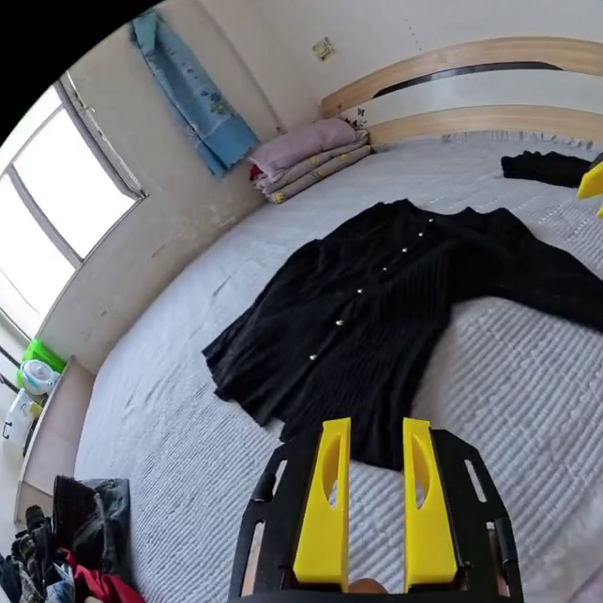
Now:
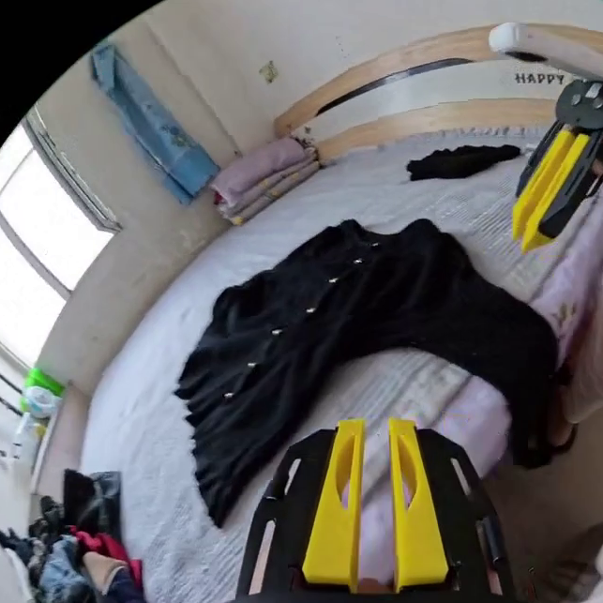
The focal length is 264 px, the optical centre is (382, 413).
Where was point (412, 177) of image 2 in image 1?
[506, 174]
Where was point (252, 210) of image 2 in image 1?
[295, 188]
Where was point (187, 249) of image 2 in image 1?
[214, 225]
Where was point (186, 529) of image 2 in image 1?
out of view
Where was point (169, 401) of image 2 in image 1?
[203, 399]
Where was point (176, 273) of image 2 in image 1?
[201, 249]
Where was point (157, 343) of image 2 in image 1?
[179, 322]
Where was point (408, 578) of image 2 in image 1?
on the gripper
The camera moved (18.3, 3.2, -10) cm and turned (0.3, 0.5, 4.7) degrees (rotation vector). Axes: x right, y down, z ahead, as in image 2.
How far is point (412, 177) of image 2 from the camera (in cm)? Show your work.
Same point in image 1: (506, 174)
Lens distortion: too large to triangulate
Depth ≈ 59.9 cm
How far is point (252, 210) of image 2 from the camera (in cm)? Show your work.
Same point in image 1: (295, 188)
Lens distortion: too large to triangulate
Depth ≈ 118.5 cm
